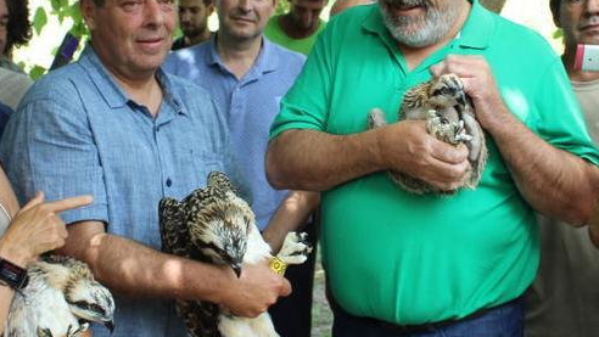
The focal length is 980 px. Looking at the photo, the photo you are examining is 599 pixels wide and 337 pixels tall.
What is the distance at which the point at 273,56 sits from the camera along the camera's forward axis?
5.10 metres

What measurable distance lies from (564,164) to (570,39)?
1.31m

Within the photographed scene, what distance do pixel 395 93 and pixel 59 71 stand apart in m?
1.07

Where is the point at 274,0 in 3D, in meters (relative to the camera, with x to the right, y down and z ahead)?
(-0.14, -0.92, 5.39)

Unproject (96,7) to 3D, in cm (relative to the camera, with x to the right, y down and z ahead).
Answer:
(-67, -53, 327)

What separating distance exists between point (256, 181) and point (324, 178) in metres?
1.59

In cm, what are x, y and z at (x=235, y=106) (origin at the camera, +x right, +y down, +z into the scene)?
(-32, -31, 487)

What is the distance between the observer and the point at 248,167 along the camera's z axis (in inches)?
186

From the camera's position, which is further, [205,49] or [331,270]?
[205,49]

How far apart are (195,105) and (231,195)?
23.8 inches

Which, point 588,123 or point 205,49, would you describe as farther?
point 205,49

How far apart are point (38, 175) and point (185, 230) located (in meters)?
0.51

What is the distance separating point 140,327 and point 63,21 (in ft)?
19.1

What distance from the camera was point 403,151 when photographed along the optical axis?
2816 millimetres

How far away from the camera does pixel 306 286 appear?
5.02 metres

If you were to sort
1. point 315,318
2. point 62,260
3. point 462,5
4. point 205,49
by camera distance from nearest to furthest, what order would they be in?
point 62,260 < point 462,5 < point 205,49 < point 315,318

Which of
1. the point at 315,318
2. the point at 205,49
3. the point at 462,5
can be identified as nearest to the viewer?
the point at 462,5

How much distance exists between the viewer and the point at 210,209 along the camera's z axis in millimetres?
2754

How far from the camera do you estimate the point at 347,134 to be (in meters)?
3.12

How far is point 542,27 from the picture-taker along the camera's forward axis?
1585 centimetres

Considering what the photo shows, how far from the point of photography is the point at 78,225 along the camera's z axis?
2925 mm

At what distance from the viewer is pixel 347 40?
131 inches
